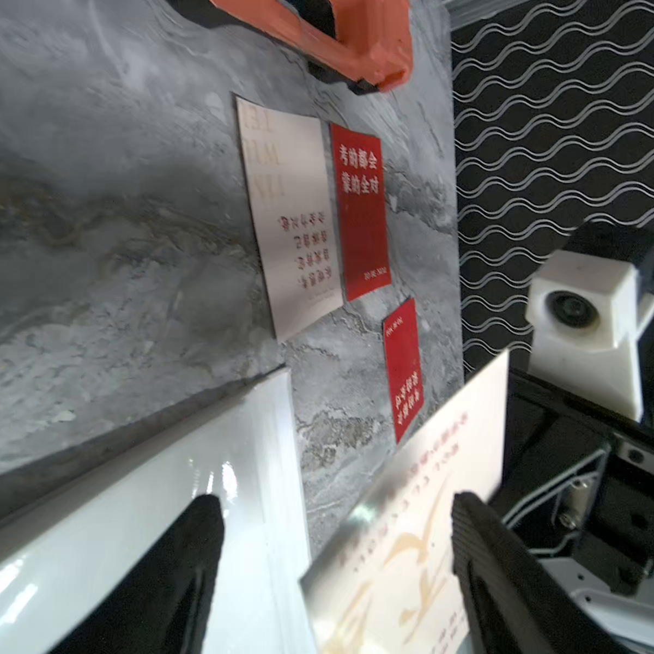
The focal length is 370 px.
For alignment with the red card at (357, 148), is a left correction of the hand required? No.
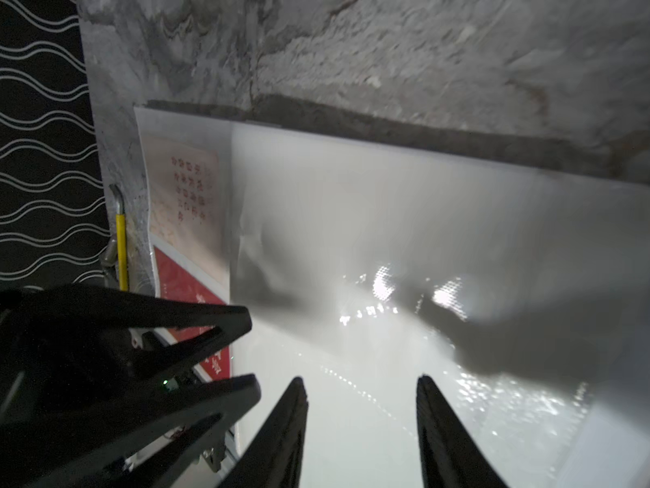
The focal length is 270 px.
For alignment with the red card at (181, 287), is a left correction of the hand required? Yes.
